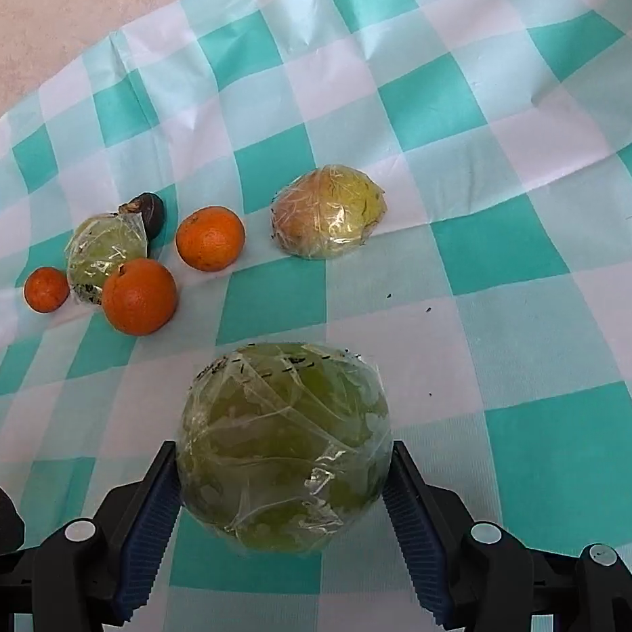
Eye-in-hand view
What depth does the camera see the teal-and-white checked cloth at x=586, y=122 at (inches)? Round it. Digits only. 6
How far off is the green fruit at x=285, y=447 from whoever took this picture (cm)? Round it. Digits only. 9
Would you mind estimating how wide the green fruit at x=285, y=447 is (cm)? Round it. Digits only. 5
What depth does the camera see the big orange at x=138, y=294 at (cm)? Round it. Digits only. 21
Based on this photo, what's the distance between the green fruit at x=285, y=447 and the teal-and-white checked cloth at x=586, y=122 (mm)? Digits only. 223
